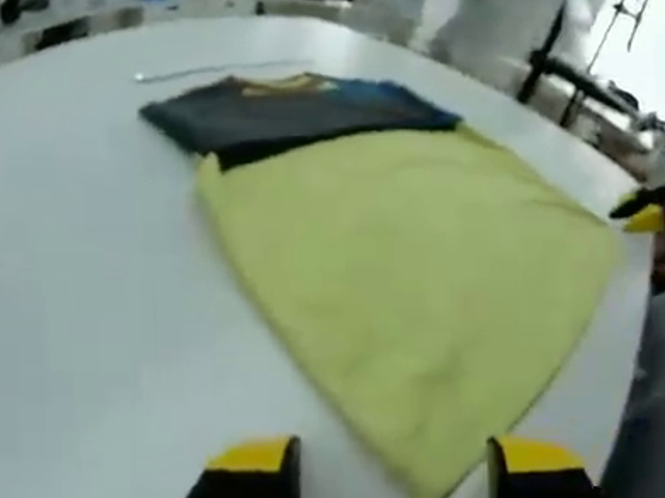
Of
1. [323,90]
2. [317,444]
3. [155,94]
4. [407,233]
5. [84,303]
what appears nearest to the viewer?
[317,444]

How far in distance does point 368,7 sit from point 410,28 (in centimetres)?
148.3

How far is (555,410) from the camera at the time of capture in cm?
14.3

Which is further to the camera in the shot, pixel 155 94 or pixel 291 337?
pixel 155 94

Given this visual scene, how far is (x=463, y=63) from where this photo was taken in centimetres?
402.7

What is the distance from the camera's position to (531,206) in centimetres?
30.0

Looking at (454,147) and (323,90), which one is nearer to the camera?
(454,147)

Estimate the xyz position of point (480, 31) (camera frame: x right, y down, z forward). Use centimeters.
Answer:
(173.2, -285.1, 373.2)

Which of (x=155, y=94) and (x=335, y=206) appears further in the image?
(x=155, y=94)

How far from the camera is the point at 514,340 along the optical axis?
0.174 metres

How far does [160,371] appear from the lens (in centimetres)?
13.2

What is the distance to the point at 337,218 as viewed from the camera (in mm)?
224

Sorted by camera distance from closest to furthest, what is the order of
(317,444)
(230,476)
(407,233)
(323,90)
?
(230,476) < (317,444) < (407,233) < (323,90)

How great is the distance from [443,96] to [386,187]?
0.374 metres

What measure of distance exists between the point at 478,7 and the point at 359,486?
5086 mm

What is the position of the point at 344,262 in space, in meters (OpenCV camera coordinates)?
(0.006, 0.007, 0.196)

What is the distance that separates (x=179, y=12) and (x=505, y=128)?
2.165 m

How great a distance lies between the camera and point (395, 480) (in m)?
0.114

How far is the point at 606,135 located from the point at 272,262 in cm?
220.0

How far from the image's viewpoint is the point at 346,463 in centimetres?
11.7

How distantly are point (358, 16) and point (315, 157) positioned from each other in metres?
2.582

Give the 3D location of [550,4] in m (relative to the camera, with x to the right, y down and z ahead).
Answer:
(2.388, -3.061, 2.998)

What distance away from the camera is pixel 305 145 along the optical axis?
29.4cm
